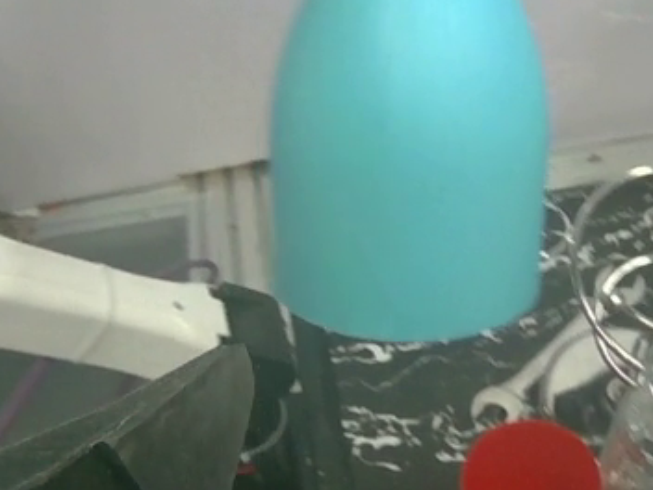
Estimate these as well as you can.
By how much does the camera's distance to pixel 58,164 exceed its distance to pixel 362,262 (cm)? Leave out the unit.
66.0
For this image, determine the depth of pixel 175,101. Answer in cm. Leave out the unit.
82.8
Identify the one closer to the camera: pixel 444,270 or pixel 559,489.
pixel 444,270
For this image, determine the depth of pixel 8,253. Answer in cm. Leave out the unit.
50.1
